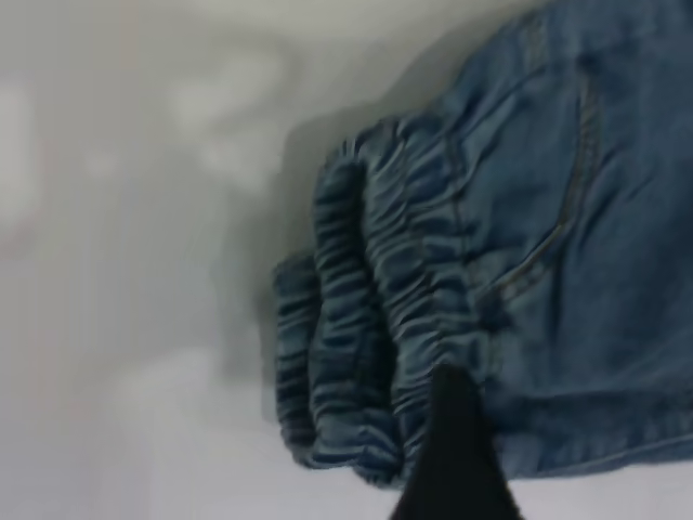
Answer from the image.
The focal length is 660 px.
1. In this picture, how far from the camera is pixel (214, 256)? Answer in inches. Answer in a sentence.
It's about 10.1 inches away.
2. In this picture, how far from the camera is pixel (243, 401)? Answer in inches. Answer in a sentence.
It's about 10.4 inches away.
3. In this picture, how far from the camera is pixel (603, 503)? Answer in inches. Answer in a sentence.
It's about 13.3 inches away.
